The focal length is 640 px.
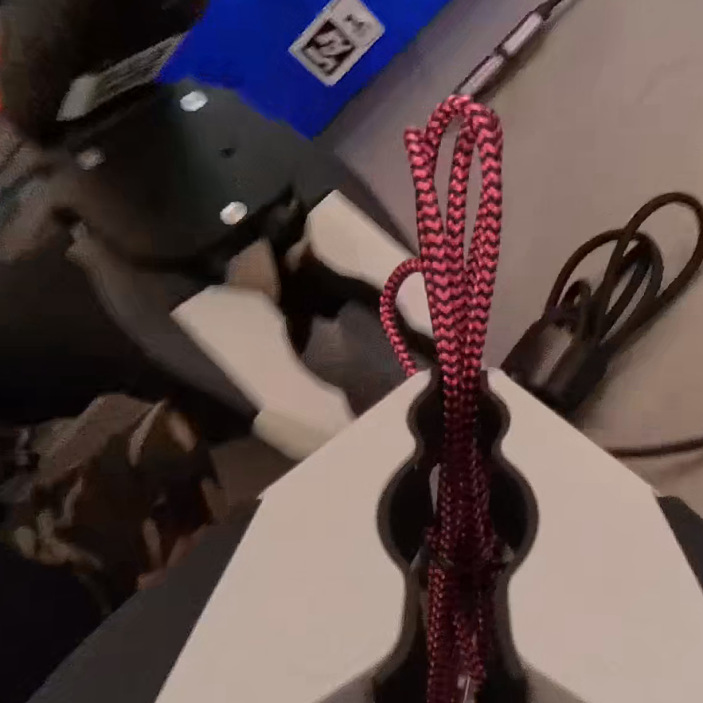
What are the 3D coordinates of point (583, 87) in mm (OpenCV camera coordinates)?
(103, -111, 278)

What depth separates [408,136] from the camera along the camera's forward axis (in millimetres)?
139

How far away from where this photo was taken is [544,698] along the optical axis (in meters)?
0.062

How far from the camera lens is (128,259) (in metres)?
0.215

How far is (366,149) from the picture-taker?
0.364m

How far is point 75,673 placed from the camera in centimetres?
7.1

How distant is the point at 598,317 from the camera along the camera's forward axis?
0.705 feet

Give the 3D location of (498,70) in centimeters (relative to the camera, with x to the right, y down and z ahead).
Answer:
(7.2, -12.7, 30.6)

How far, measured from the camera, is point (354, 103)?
1.265 feet

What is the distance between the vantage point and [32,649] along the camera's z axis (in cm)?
32.5

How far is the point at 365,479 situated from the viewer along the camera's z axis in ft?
0.318

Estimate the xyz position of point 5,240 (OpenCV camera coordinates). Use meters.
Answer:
(-1.300, -0.398, 2.875)
